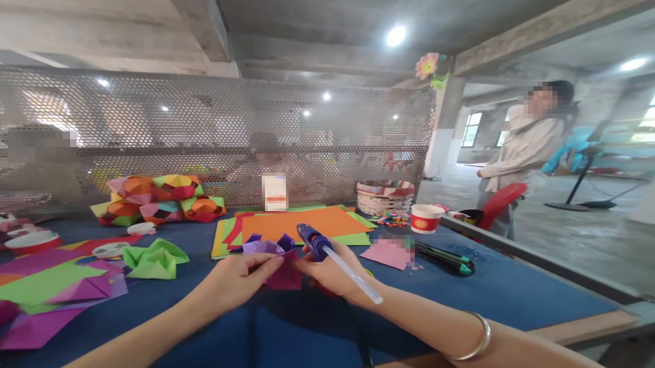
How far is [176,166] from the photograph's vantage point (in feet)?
8.49

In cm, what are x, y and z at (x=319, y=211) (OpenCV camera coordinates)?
(-2.5, 11.7, 63.5)

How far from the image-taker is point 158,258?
32.4cm

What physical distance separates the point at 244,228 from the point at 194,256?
0.14 m

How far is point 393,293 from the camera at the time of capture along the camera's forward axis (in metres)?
0.22

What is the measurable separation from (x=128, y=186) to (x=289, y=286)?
51.8 centimetres

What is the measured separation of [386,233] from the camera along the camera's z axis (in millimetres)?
499

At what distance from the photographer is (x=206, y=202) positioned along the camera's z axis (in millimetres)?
549

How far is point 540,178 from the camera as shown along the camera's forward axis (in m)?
1.49

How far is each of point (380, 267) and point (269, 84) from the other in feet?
20.22

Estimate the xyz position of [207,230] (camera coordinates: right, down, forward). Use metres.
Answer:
(-0.313, 0.164, 0.512)

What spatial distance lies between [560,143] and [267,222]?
1.69m

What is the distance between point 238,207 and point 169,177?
0.23 meters

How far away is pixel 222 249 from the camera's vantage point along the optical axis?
39.5 cm

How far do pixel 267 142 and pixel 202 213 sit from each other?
931 mm

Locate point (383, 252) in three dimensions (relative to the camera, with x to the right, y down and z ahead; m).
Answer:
(0.111, 0.182, 0.403)

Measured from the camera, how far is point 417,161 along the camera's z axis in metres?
0.80

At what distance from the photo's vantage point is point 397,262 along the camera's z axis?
36.9 cm
